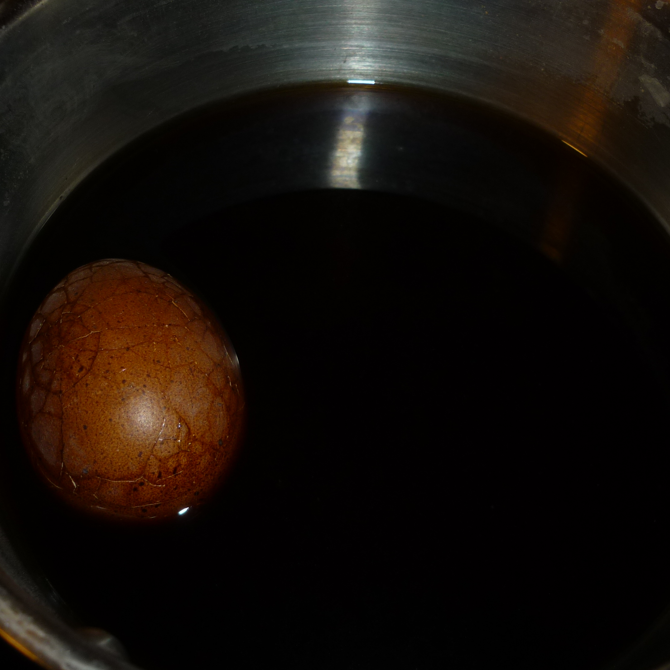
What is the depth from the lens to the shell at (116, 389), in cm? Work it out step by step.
Edge pixels: (126, 259), (126, 518)
Actual size across the line of sight ~ 5.2 cm
Apparent size = 518 - 259 = 259 px
Focal length ~ 880 px
Depth = focal length * actual size / apparent size = 880 * 5.2 / 259 = 17.7 cm
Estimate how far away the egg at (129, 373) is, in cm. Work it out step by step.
Edge pixels: (132, 260), (132, 520)
Actual size across the line of sight ~ 5.2 cm
Apparent size = 520 - 260 = 260 px
Depth = focal length * actual size / apparent size = 880 * 5.2 / 260 = 17.6 cm
